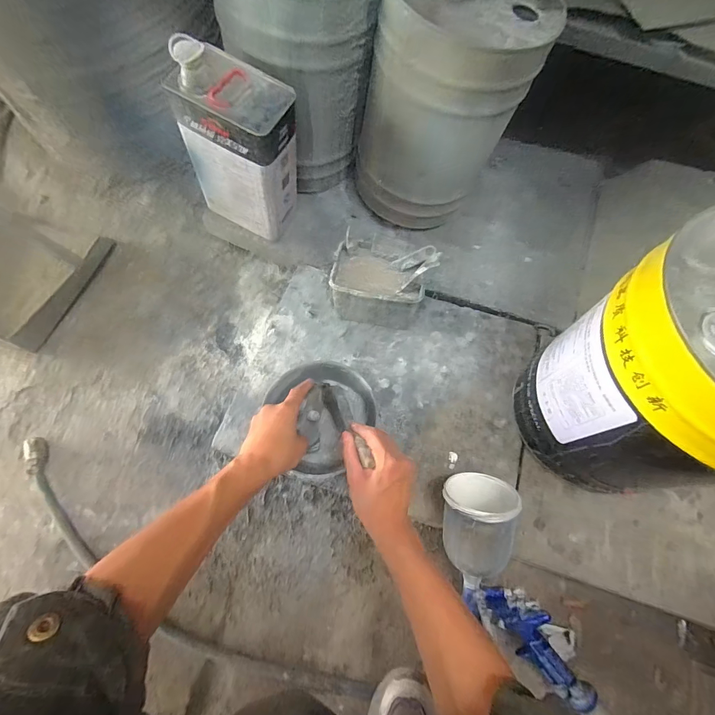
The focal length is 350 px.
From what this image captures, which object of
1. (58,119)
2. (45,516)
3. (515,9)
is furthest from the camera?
(58,119)

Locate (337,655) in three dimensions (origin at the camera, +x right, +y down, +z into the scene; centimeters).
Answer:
(-3.1, 44.6, 52.8)

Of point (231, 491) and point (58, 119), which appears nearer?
point (231, 491)

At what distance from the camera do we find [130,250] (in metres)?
0.75

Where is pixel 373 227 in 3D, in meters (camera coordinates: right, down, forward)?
(0.034, -0.282, 0.764)

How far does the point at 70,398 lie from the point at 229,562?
418 millimetres

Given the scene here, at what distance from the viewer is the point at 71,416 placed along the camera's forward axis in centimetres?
63.5

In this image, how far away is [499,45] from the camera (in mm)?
452

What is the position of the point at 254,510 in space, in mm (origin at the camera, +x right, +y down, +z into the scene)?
(-176, 263, 603)

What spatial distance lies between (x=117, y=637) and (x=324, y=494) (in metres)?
0.41

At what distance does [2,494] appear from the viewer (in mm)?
574

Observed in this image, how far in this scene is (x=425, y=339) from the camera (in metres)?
0.65

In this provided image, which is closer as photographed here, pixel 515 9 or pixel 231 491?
pixel 231 491

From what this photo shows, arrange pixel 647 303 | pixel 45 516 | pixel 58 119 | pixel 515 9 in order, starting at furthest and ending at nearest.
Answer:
pixel 58 119 > pixel 45 516 > pixel 515 9 > pixel 647 303

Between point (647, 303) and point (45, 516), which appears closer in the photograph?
point (647, 303)

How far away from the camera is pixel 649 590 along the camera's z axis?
0.51 m

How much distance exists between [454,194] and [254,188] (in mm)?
385

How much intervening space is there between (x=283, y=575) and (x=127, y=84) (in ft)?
2.85

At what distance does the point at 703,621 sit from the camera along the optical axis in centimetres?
50.1

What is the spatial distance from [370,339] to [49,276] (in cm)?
65.0

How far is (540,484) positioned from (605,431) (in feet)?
0.63

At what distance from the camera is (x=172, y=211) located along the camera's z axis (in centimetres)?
76.9

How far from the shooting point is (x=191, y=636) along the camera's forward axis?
0.54 m
